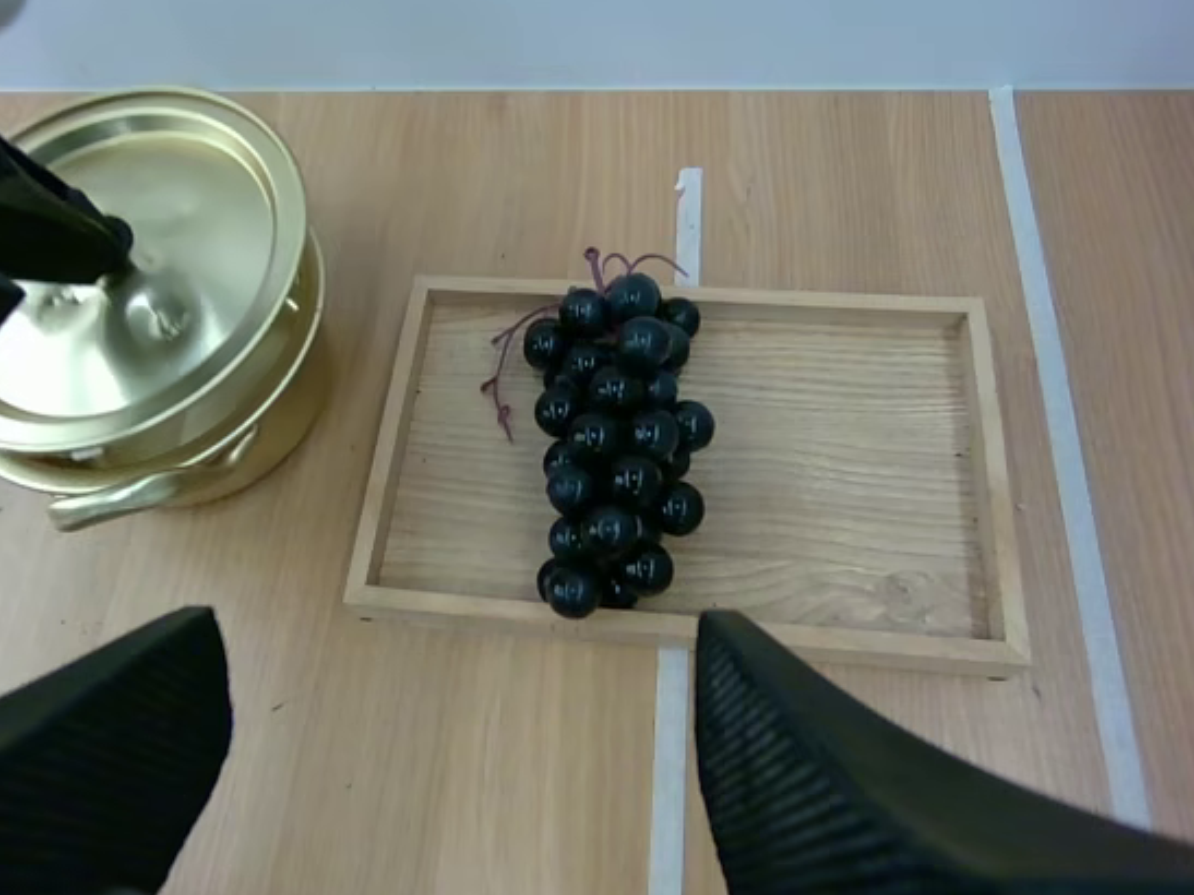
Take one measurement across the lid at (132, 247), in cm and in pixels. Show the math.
Actual size ≈ 16.4 cm
Endpoints: (20, 450), (215, 99)
Size in the image = sqrt((215 - 20)^2 + (450 - 99)^2) = 402 px
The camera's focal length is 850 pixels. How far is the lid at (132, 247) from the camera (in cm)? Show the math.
Depth = focal length * actual size / size in the image = 850 * 16.4 / 402 = 34.7 cm
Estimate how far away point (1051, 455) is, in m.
0.362
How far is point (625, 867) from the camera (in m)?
0.310
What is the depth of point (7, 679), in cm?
36.4
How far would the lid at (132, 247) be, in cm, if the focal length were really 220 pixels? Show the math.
Depth = focal length * actual size / size in the image = 220 * 16.4 / 402 = 9.0 cm
